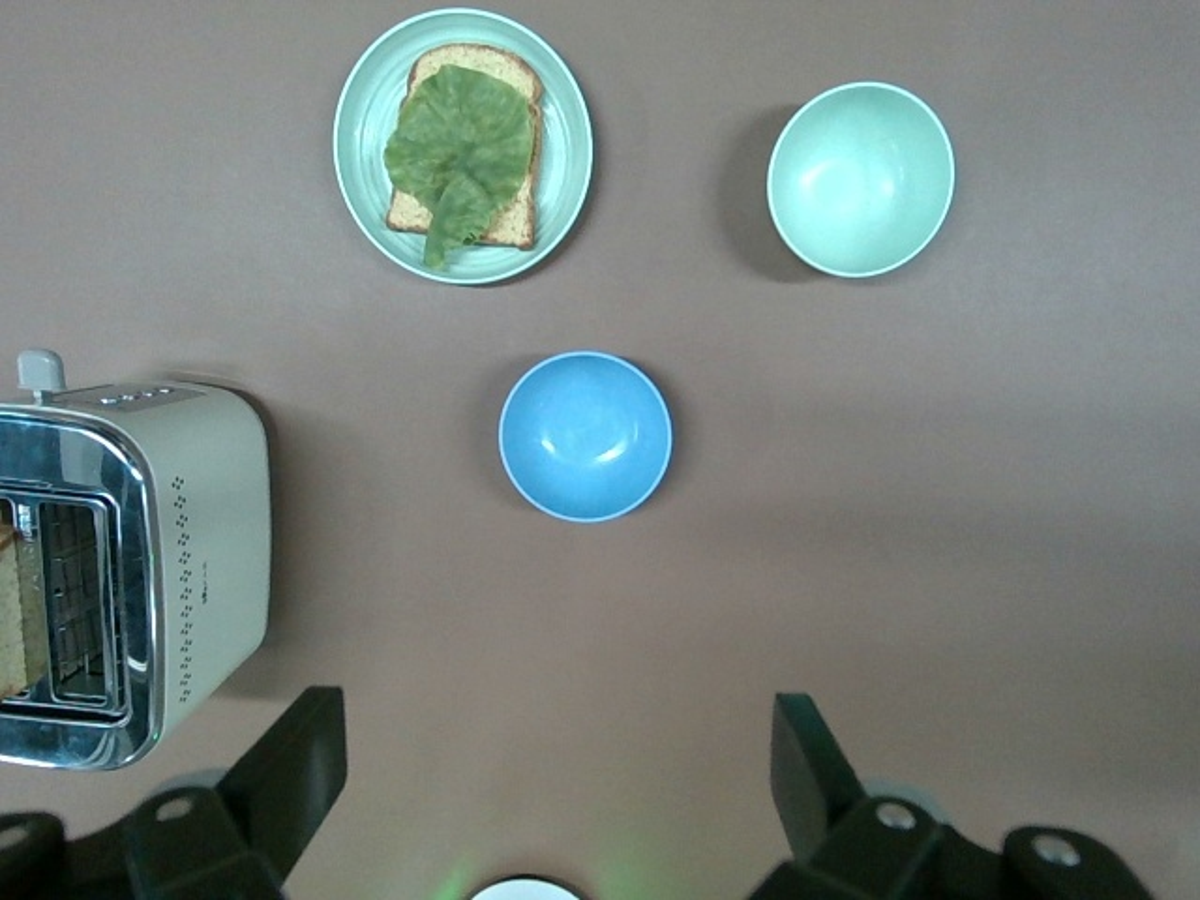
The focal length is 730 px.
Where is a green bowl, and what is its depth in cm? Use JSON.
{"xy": [859, 177], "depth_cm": 56.2}
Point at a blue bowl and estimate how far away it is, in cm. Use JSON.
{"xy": [585, 420], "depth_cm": 60.8}
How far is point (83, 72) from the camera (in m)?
0.569
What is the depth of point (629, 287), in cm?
59.7
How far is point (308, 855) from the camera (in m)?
0.714
